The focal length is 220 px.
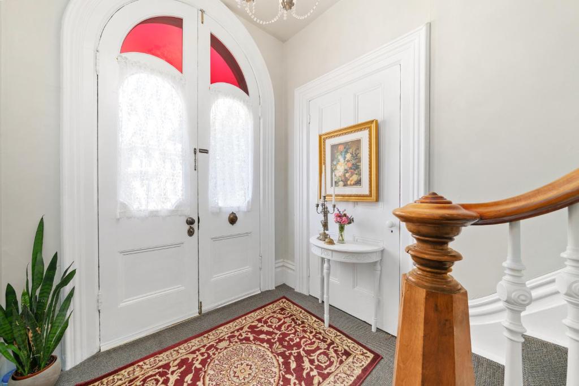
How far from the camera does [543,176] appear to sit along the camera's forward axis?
123cm

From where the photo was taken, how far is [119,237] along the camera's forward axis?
1.71 m

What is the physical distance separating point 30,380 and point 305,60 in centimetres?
329

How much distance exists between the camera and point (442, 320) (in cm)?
45

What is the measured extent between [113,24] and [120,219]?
58.3 inches

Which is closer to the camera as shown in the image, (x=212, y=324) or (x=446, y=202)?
(x=446, y=202)

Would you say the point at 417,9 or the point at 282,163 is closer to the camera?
the point at 417,9

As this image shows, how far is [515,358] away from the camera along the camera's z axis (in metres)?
0.48

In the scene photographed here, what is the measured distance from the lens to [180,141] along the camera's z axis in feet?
6.48

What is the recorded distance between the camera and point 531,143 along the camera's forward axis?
126cm

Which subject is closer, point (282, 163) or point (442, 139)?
point (442, 139)

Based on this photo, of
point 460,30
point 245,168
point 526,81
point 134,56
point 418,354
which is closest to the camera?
point 418,354

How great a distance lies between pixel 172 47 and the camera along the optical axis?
1949mm

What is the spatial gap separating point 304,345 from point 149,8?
2.97 metres

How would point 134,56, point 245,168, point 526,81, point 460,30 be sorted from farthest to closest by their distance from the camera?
point 245,168 > point 134,56 > point 460,30 > point 526,81

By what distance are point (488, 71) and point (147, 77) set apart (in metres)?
2.46

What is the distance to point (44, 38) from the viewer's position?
1458 mm

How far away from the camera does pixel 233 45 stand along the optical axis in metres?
2.36

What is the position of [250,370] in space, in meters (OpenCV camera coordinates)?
(-0.26, 1.16, 1.46)

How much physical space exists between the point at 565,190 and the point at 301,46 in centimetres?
280

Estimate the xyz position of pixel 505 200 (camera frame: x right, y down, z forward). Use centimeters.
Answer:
(47, 2, 48)

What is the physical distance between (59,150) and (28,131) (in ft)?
0.55

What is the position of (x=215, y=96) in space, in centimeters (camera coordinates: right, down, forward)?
(-73, -95, 220)
